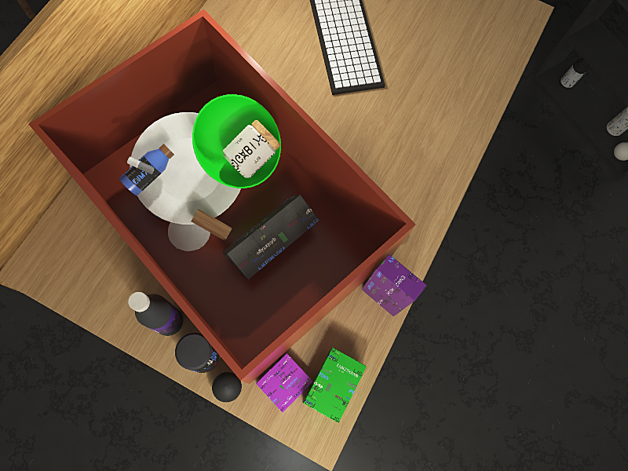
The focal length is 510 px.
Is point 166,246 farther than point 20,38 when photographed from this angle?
Yes

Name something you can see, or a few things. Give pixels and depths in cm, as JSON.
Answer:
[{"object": "battery", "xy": [140, 165], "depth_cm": 98.8}, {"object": "coaster", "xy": [188, 236], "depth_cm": 110.0}, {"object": "bowl", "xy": [222, 132], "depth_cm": 103.9}, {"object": "block", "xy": [211, 224], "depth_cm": 103.2}]

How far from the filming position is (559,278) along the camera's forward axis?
189.1 cm

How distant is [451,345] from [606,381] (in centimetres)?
55.1

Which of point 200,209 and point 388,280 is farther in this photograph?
point 200,209

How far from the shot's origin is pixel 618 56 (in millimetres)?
1885

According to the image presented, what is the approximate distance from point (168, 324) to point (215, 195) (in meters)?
0.284

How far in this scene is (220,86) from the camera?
1.220 meters

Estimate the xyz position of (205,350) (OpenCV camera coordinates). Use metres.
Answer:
(-0.195, 0.206, 0.919)

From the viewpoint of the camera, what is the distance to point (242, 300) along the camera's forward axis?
3.509 ft

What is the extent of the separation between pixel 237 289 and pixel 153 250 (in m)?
0.199

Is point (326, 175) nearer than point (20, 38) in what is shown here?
No

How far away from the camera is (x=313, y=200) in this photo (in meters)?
1.145

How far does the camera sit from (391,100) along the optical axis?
1237 millimetres

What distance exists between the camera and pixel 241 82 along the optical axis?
1.099 metres

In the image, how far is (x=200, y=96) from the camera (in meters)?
1.209

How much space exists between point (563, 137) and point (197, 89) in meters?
1.550

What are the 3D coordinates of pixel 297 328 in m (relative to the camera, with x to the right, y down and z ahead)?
(-0.028, 0.153, 0.843)
